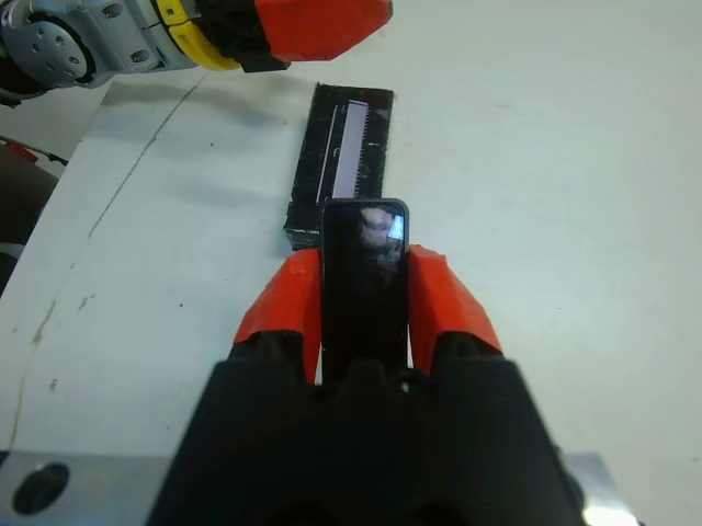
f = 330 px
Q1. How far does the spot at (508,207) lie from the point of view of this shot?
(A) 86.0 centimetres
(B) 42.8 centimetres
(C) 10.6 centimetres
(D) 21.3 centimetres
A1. (D)

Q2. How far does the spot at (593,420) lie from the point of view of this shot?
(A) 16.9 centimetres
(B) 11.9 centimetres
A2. (A)

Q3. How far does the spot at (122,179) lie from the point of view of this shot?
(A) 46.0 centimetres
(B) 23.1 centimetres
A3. (B)

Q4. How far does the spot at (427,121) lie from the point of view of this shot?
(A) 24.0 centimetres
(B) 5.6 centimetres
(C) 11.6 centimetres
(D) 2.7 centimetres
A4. (A)

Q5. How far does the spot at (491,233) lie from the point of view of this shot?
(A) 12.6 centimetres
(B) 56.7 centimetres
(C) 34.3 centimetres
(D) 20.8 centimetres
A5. (D)

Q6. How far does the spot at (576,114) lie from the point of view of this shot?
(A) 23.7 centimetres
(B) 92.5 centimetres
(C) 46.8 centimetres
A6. (A)

